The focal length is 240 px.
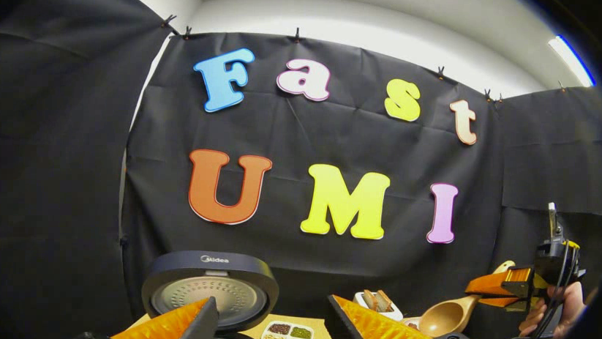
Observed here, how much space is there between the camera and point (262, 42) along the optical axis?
0.93 metres

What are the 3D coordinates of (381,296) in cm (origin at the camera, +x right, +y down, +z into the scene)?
(26.5, 43.9, 60.3)

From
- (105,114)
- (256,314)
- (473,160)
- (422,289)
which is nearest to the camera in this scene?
(256,314)

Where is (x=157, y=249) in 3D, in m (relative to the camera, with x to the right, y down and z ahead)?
(-0.575, 0.347, 0.756)

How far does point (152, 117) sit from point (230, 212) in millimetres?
563

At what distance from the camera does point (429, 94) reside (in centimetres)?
97.1

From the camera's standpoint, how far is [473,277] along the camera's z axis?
76.1 cm

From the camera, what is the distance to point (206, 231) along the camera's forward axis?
79.0cm

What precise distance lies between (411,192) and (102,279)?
52.30 inches

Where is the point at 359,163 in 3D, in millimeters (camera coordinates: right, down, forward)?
(232, -30, 910)

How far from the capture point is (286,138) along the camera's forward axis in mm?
900

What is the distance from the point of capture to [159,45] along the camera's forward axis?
78.8 centimetres

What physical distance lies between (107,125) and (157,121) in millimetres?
221

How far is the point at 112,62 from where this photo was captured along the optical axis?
1.887 feet

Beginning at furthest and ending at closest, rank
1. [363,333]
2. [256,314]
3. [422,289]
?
[422,289], [256,314], [363,333]

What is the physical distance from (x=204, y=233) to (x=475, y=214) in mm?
1161

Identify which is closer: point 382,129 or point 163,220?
point 163,220

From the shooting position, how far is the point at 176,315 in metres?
0.09

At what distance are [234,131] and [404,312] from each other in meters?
1.11

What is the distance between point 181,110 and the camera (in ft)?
2.81

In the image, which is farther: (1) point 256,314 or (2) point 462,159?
(2) point 462,159

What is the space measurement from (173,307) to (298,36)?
1.20 metres
